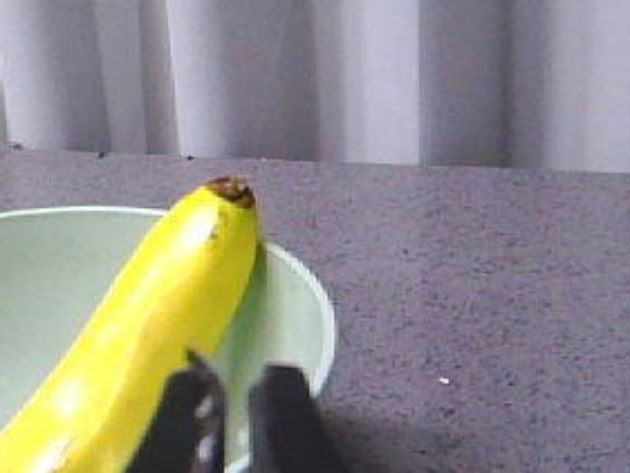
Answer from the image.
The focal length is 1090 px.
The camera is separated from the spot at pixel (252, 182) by 0.69 metres.
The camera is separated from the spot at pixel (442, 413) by 0.46 metres.
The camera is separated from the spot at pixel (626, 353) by 0.49 metres.
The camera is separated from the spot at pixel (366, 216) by 0.63 metres.
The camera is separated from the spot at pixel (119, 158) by 0.74 metres.
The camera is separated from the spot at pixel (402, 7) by 0.67 metres.
